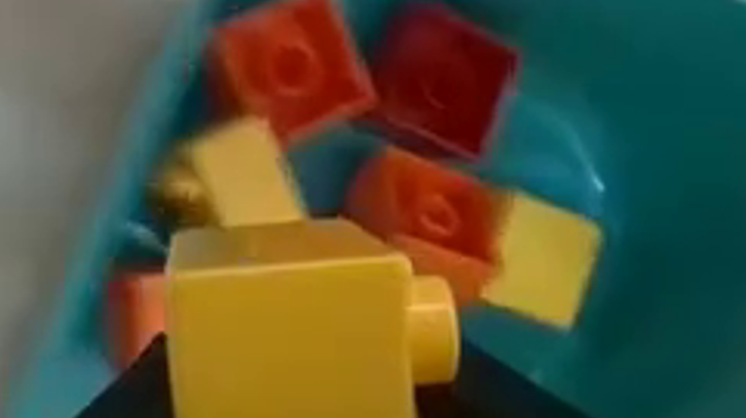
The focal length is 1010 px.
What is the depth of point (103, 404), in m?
0.086
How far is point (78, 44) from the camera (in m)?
0.255
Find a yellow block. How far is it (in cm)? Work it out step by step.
Pixel: (543, 239)
Opposite edges: (521, 315), (556, 209)
Size in pixels = √((556 − 521)² + (315 − 209)²) = 112 px
Actual size ≈ 3.0 cm
Distance from the camera = focal length × actual size ÷ size in pixels = 1010 × 3.0 ÷ 112 = 27.1 cm
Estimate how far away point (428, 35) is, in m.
0.266
